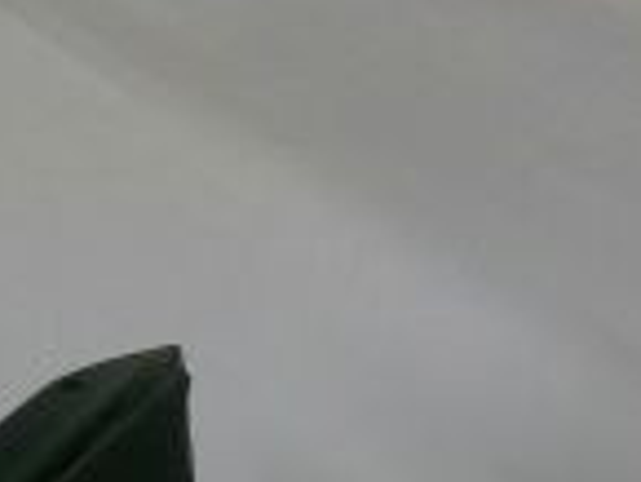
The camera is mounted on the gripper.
How far into the scene is the spot at pixel (585, 130), counting from the camera (centimetres)?
Answer: 21.2
What's the depth of the spot at pixel (165, 95) in this frame (centimetres)?
Answer: 25.3
What distance is the spot at pixel (590, 90) from the camera at (centimetres)?
Answer: 22.3
Please tell me the depth of the spot at pixel (417, 99) as seen from the camera. [centimetres]
Answer: 23.2
What's the z-distance of the spot at pixel (404, 187) from the camera (centimetres)?
Answer: 20.9
Let me know the depth of the spot at pixel (324, 64). [centimetres]
Answer: 25.1
